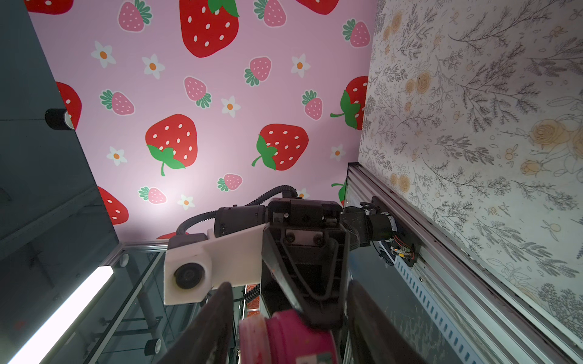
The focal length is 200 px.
- Sideways move to line up with the pink paint jar at (278, 340), please.
- 0.5cm left.
- How far away from the viewer does the pink paint jar at (278, 340) sit?
A) 5.1cm
B) 8.4cm
- B
